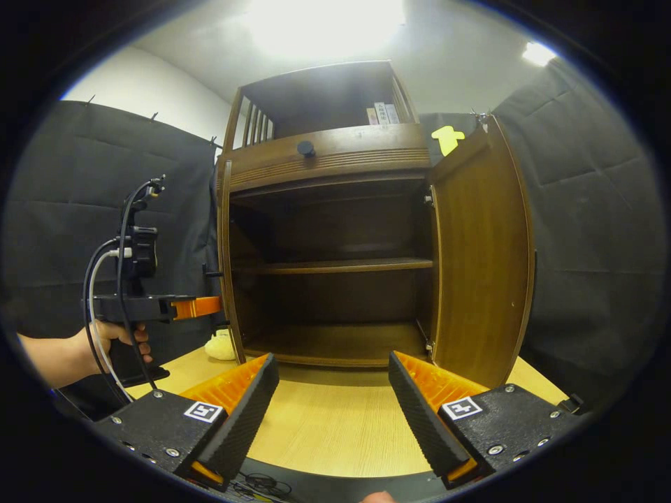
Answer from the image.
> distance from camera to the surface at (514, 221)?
Approximately 7.8 inches
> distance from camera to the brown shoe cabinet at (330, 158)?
Approximately 19.4 inches
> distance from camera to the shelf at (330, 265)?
Approximately 20.9 inches
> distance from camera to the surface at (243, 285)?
Approximately 26.0 inches
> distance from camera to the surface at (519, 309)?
Approximately 7.3 inches
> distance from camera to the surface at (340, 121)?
Approximately 32.7 inches
